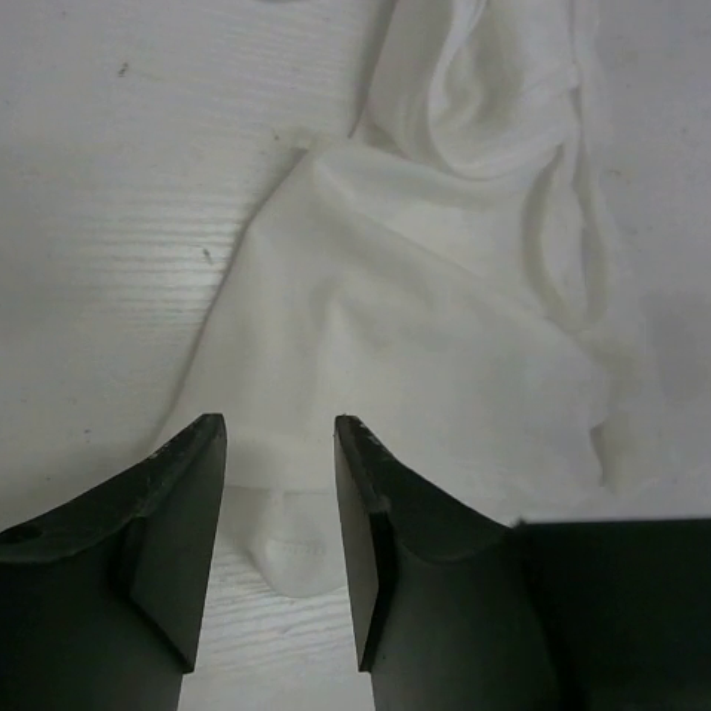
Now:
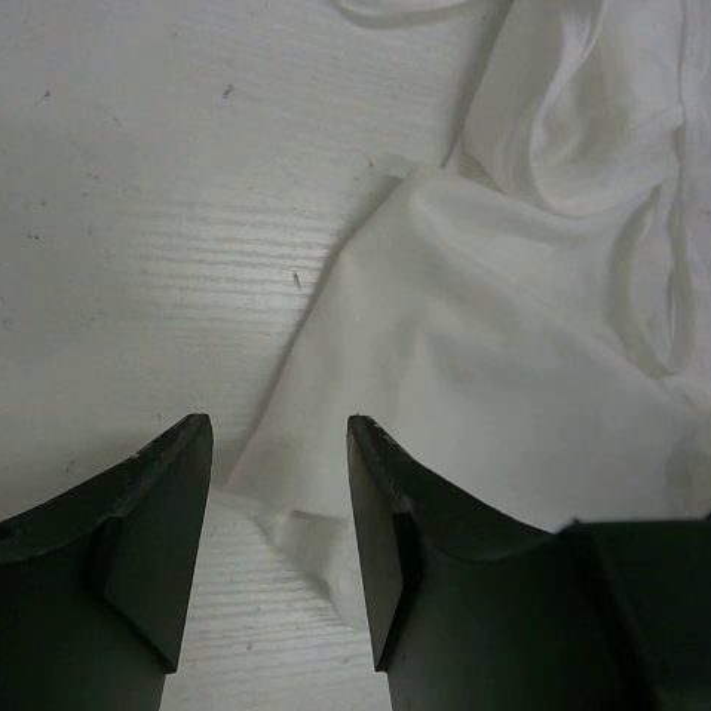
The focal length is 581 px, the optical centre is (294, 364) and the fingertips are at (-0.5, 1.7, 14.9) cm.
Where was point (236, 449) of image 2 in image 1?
[156, 427]
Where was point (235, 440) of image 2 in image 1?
[154, 419]
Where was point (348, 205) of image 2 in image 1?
[254, 179]
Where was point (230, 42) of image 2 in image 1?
[123, 19]
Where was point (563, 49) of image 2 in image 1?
[453, 14]
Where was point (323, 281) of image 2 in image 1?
[234, 255]
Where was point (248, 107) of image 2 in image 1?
[146, 85]
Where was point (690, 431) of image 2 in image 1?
[606, 379]
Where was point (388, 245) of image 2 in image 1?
[297, 217]
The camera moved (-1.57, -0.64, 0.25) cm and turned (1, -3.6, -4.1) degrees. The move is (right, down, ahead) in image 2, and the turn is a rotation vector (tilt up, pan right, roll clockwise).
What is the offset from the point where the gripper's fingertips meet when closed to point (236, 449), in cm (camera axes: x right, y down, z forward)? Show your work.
Match in image 1: (156, 427)
Lens distortion: small
Corrected for the turn = (156, 427) rotated by (-1, 3.6, 4.1) degrees = (189, 428)
Parallax in x = 189 - 236 = -47 px
Pixels from centre = 189 - 294 = -105 px
Depth = (focal length * move right - pixels from centre * move ahead) / parallax = (581 * (-1.57) - (-105) * 0.25) / (-47) = (-912.17 - (-26.25)) / (-47) = -885.92 / (-47) = 18.8 cm
Right of the camera = (x - centre x) * depth / focal length = (236 - 294) * 18.8 / 581 = -1.9 cm
Down from the camera = (y - centre y) * depth / focal length = (449 - 364) * 18.8 / 581 = 2.8 cm
From the fingertips = (right, down, depth) - fingertips = (-1.9, 2.8, 18.8) - (-0.5, 1.7, 14.9) = (-1.4, 1.1, 3.9) cm
Between the fingers? no
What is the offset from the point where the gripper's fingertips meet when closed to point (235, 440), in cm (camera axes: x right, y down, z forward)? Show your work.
Match in image 1: (154, 419)
Lens distortion: small
Corrected for the turn = (154, 419) rotated by (-1, 3.6, 4.1) degrees = (188, 420)
Parallax in x = 188 - 235 = -47 px
Pixels from centre = 188 - 294 = -106 px
Depth = (focal length * move right - pixels from centre * move ahead) / parallax = (581 * (-1.57) - (-106) * 0.25) / (-47) = (-912.17 - (-26.5)) / (-47) = -885.67 / (-47) = 18.8 cm
Right of the camera = (x - centre x) * depth / focal length = (235 - 294) * 18.8 / 581 = -1.9 cm
Down from the camera = (y - centre y) * depth / focal length = (440 - 364) * 18.8 / 581 = 2.5 cm
From the fingertips = (right, down, depth) - fingertips = (-1.9, 2.5, 18.8) - (-0.5, 1.7, 14.9) = (-1.4, 0.8, 3.9) cm
Between the fingers? no
